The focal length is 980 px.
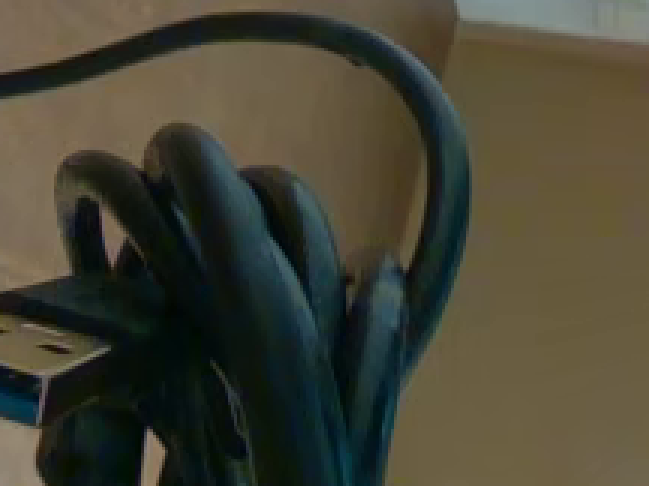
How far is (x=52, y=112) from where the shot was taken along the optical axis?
377mm

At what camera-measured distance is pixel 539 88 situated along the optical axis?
0.980 meters

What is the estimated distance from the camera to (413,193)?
0.957 meters

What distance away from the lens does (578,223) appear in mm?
936

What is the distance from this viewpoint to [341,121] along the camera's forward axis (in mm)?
708

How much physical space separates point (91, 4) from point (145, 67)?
0.054m

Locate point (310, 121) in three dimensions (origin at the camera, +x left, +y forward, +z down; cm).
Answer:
(0.9, 64.6, -8.1)

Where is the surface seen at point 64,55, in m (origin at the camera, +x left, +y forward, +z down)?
(0.100, 0.375, -0.072)

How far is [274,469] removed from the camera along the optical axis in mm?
73

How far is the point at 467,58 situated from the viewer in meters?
1.009

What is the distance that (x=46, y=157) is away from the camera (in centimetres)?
37.9

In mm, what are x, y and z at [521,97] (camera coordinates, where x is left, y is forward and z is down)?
(-200, 983, -149)

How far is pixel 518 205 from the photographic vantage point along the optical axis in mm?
957
